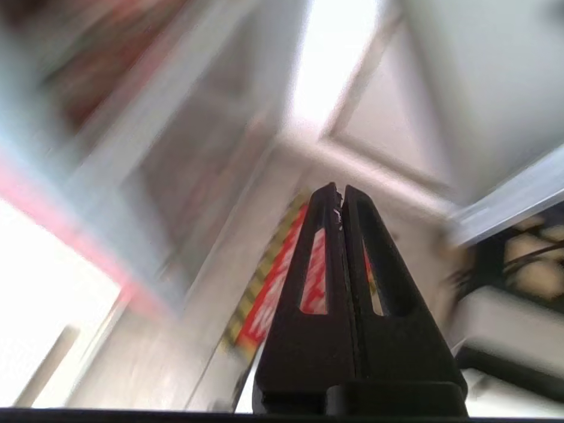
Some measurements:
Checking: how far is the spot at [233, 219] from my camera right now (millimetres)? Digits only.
1341

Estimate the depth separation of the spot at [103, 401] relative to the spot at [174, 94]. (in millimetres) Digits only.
661

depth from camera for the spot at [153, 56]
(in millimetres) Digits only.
381

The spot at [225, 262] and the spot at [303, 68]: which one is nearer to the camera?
spot at [303, 68]

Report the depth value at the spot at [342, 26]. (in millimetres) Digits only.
838

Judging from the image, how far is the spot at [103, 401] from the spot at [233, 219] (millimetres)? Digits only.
642

